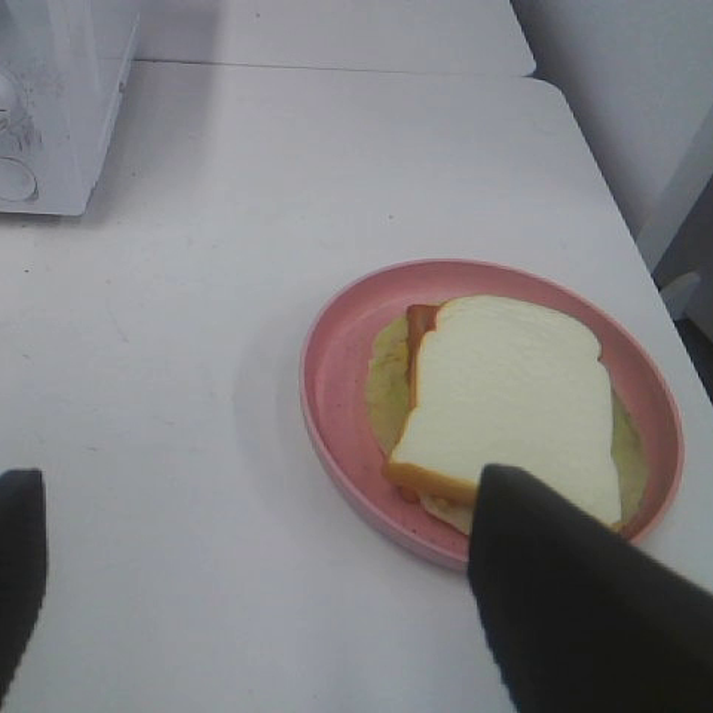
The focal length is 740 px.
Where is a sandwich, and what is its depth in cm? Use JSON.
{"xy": [514, 395], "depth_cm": 38.8}
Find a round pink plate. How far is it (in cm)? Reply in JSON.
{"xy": [321, 422], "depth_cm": 42.3}
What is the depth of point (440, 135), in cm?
63.4
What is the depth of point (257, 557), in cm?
37.4
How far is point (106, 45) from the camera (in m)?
0.550
